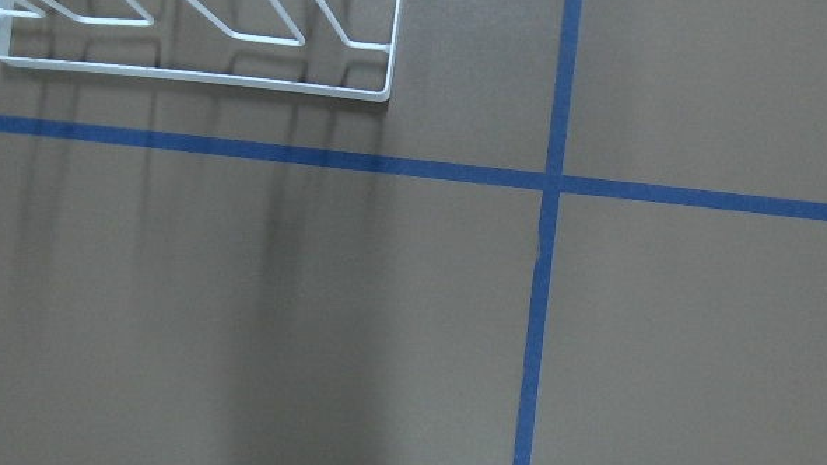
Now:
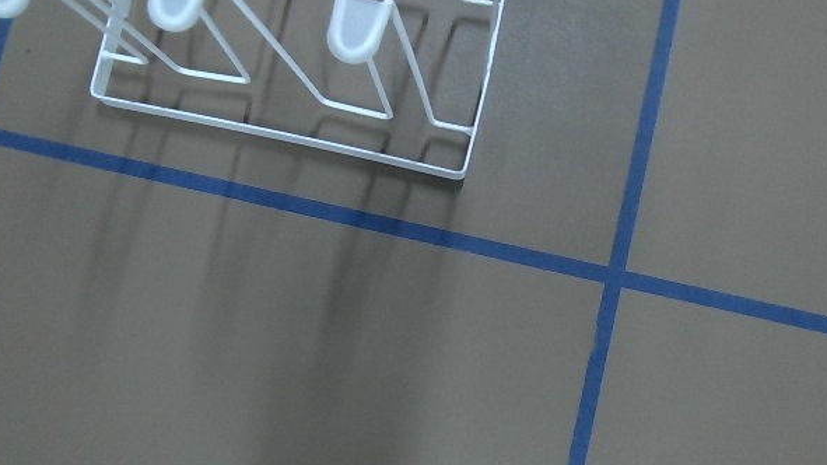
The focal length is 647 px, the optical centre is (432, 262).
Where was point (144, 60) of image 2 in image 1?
[42, 14]
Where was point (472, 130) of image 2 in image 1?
[389, 48]
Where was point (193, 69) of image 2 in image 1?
[94, 17]
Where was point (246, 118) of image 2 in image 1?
[158, 62]
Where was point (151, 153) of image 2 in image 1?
[65, 111]
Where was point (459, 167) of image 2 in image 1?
[381, 87]
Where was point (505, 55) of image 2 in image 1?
out of view
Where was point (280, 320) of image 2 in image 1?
[219, 266]
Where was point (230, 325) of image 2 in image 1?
[169, 277]
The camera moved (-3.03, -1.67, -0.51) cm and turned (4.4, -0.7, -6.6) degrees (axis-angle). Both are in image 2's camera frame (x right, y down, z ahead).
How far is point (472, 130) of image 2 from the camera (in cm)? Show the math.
Match in image 1: (389, 48)
Lens distortion: small
Without the rotation = (389, 48) rotated by (-4.4, 0.7, 6.6) degrees = (419, 99)
Disparity in x = 419 - 472 = -53 px
Pixels from centre = 419 - 432 = -13 px
Depth = (focal length × move right - pixels from centre × move ahead) / disparity = (647 × (-3.03) - (-13) × (-0.51)) / (-53) = (-1960.41 - 6.63) / (-53) = -1967.04 / (-53) = 37.1 cm
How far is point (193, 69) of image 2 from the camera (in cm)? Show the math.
Match in image 1: (94, 17)
Lens distortion: small
Without the rotation = (94, 17) rotated by (-4.4, 0.7, 6.6) degrees = (140, 38)
Disparity in x = 140 - 193 = -53 px
Pixels from centre = 140 - 432 = -292 px
Depth = (focal length × move right - pixels from centre × move ahead) / disparity = (647 × (-3.03) - (-292) × (-0.51)) / (-53) = (-1960.41 - 148.92) / (-53) = -2109.33 / (-53) = 39.8 cm
